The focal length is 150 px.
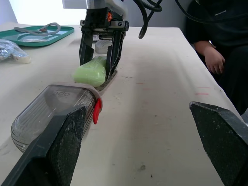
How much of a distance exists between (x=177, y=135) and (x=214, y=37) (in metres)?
0.932

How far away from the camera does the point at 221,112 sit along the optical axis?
0.244 ft

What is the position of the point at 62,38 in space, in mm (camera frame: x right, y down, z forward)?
(-204, -178, 488)

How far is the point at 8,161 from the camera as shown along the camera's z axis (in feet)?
0.487

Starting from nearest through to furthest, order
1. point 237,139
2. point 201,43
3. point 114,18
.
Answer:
point 237,139, point 114,18, point 201,43

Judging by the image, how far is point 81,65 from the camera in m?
0.217

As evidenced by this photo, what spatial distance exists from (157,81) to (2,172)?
226mm

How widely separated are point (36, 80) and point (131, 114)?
0.199 metres

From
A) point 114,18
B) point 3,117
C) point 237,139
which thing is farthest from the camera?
point 114,18

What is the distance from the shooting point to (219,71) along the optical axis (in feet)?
2.633

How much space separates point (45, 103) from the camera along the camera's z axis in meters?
0.165

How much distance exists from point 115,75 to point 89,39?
0.076m

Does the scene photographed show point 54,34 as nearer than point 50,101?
No

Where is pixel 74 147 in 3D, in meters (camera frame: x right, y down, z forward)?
(-0.026, 0.028, 0.079)

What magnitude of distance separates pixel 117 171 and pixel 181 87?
0.163 m

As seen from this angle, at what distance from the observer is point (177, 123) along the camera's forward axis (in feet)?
0.577

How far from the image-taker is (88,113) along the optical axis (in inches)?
6.42

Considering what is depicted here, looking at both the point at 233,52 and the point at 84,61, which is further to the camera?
the point at 233,52

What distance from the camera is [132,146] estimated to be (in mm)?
154

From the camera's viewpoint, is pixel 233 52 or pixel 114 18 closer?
pixel 114 18

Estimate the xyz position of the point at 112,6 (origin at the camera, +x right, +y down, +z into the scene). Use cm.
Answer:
(-1.8, -13.0, 22.6)

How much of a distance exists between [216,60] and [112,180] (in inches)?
34.22

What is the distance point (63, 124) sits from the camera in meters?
0.069
